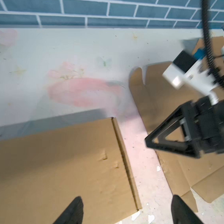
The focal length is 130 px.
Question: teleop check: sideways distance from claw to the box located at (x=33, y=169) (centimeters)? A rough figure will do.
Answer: 13 cm left

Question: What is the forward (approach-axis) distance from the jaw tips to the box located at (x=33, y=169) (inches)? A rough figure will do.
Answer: 3 in

